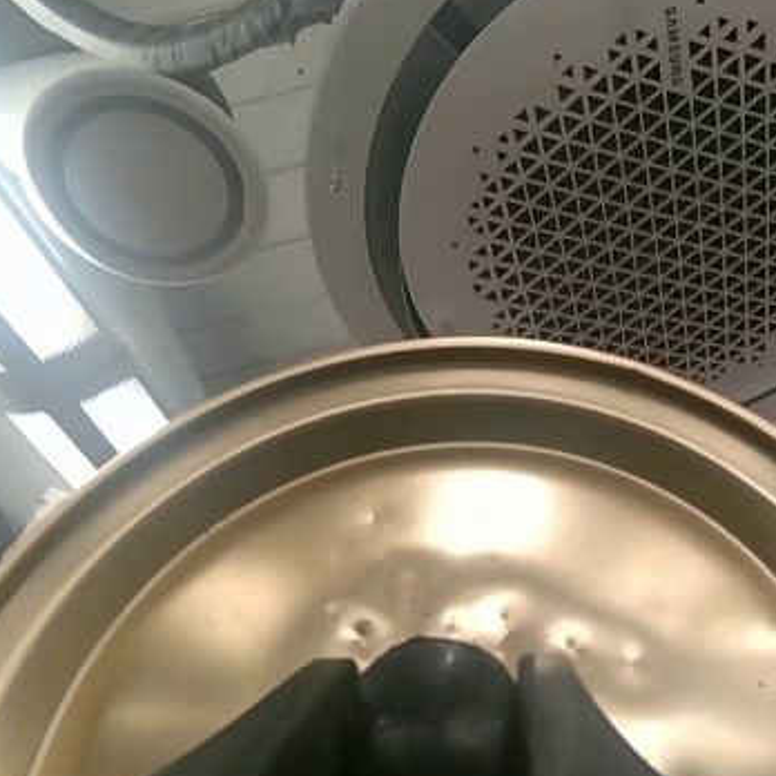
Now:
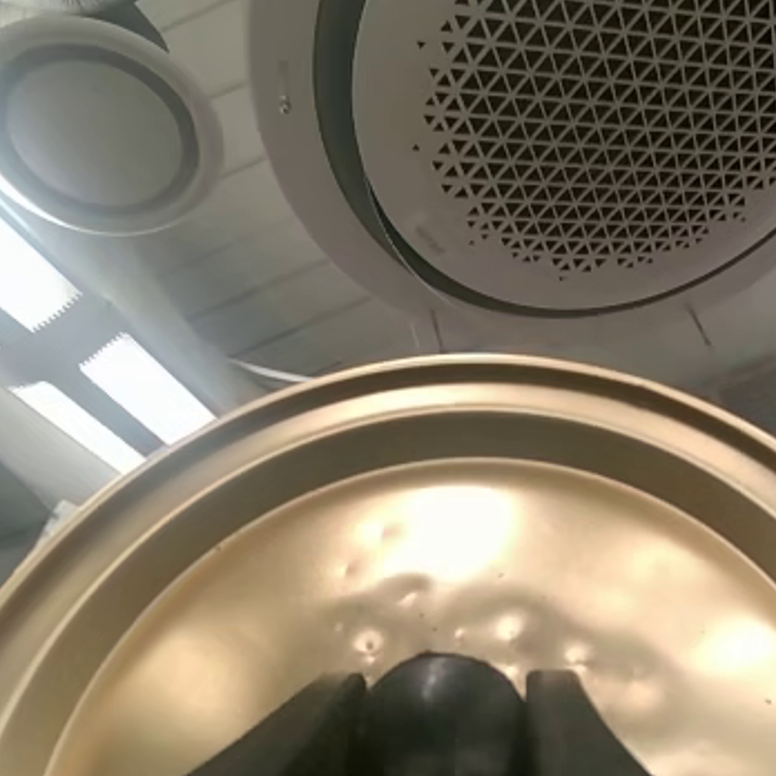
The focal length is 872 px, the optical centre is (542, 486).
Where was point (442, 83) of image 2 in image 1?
[490, 189]
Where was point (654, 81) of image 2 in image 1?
[693, 220]
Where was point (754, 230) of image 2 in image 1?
[772, 376]
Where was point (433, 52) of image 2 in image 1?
[487, 159]
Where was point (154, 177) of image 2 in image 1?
[195, 233]
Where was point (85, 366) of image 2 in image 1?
[87, 404]
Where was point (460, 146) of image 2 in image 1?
[497, 250]
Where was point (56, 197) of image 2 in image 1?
[96, 237]
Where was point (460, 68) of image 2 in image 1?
[510, 177]
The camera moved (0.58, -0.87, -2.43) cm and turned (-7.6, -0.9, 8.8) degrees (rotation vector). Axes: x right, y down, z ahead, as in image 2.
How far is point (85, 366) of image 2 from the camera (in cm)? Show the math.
In image 1: (87, 404)
Lens distortion: small
Corrected for the turn = (87, 404) rotated by (7.6, 0.9, -8.8) degrees = (81, 358)
Disparity in y = 358 − 366 = -8 px, too small to triangulate
Depth ≈ 135.2 cm
